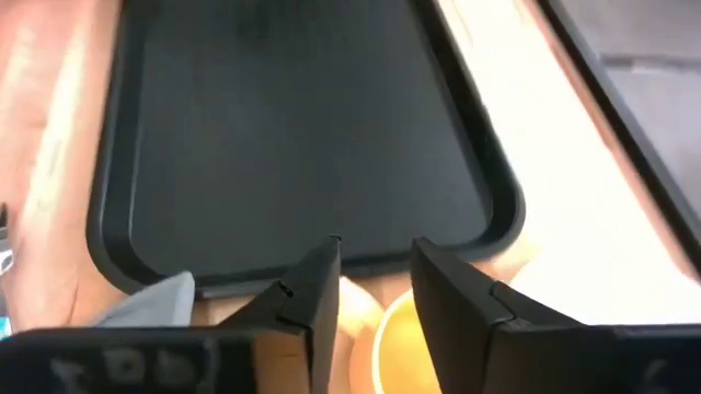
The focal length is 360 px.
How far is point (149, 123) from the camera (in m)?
0.314
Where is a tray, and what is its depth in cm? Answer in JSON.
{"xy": [307, 131], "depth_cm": 34.0}
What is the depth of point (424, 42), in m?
0.425
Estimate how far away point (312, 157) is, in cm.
32.8
